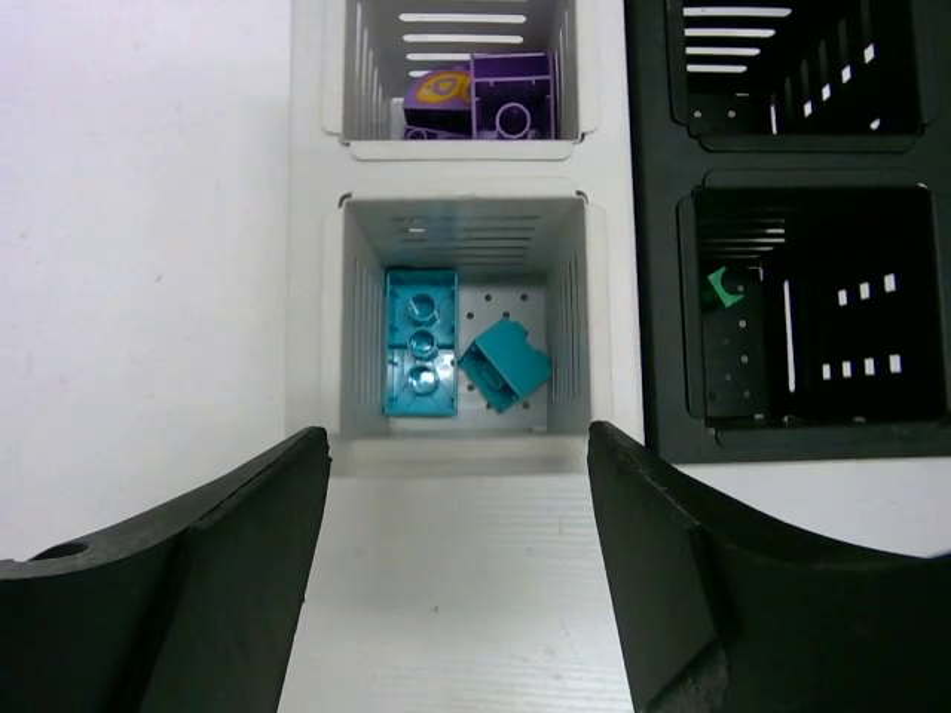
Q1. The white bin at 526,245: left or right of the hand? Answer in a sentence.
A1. To bring the tool in line with the white bin at 526,245, nudge it right.

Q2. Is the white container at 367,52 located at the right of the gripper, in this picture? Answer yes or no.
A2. No

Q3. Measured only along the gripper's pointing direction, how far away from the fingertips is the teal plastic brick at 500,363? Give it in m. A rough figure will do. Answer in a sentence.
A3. The axial distance from the jaws to the teal plastic brick at 500,363 is 0.08 meters.

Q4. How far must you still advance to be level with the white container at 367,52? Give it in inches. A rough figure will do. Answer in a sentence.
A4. The gripper's remaining advance to be level with the white container at 367,52 is 6 inches.

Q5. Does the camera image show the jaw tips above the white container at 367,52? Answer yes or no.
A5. No.

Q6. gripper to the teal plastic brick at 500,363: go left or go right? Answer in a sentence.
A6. The lateral correction needed for the teal plastic brick at 500,363 is to the right.

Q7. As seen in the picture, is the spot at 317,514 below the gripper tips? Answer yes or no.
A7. Yes.

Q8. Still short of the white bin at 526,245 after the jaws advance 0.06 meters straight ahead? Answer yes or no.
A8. Yes

